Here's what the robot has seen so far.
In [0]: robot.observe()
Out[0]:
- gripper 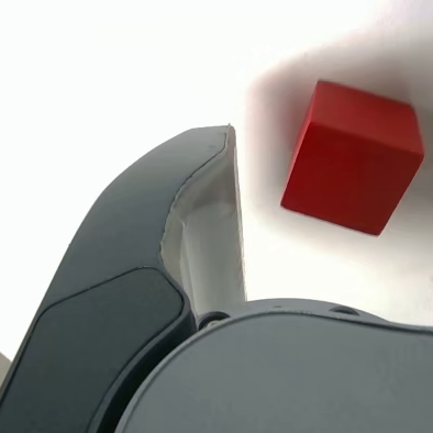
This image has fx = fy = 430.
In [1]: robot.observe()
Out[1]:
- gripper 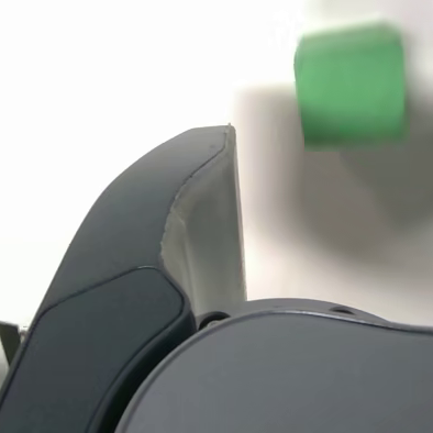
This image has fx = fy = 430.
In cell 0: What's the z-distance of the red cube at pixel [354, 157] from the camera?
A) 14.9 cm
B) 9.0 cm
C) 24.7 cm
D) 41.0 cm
A
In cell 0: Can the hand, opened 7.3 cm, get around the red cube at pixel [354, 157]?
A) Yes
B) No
A
